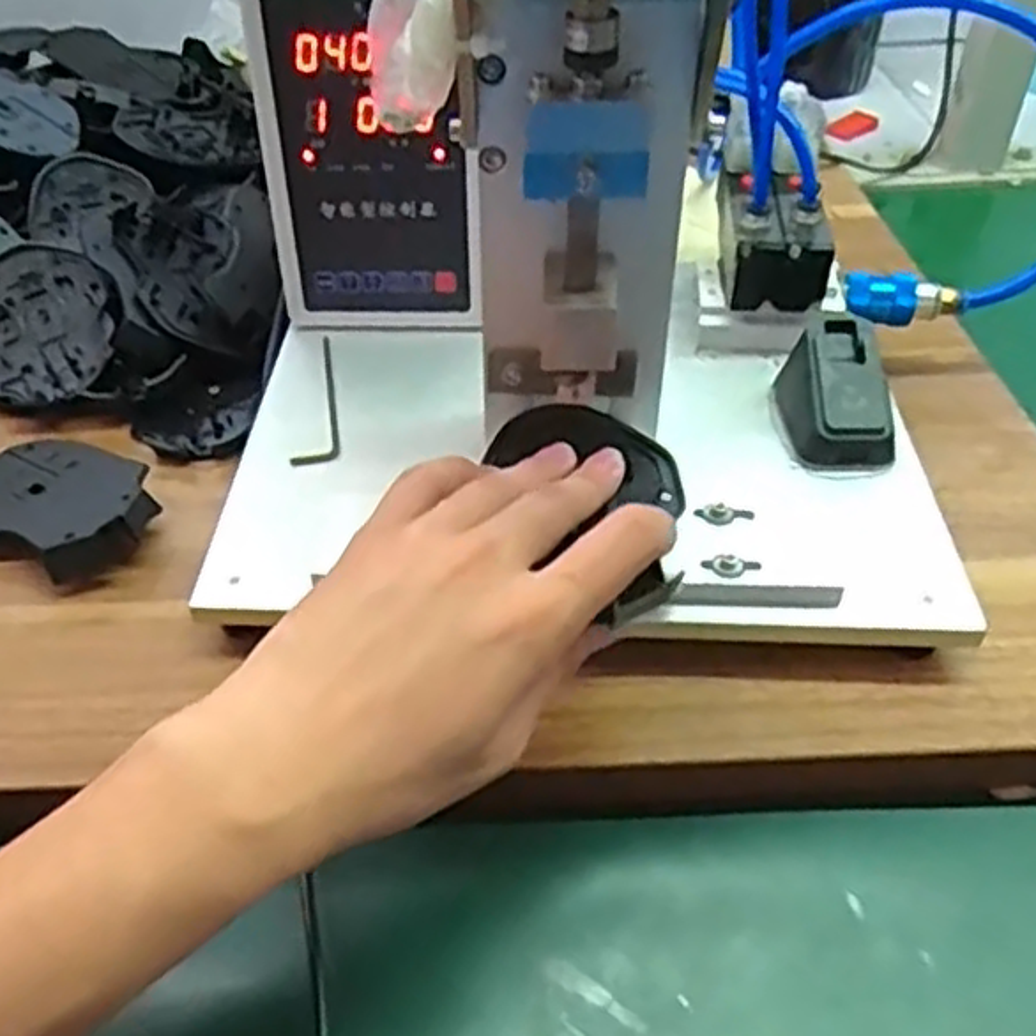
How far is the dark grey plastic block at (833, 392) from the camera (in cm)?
46.7
